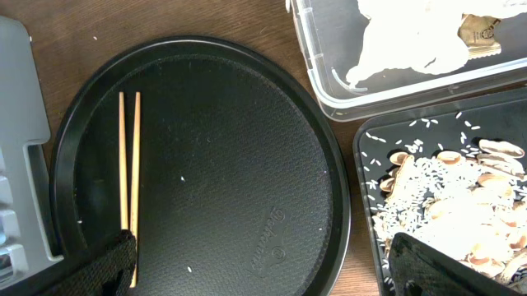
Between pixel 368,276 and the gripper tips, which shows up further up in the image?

the gripper tips

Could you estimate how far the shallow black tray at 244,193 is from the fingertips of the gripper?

199 mm

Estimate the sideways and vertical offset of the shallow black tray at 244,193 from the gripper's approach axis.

20 mm to the left, then 96 mm down

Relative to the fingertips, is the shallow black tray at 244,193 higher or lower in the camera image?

higher

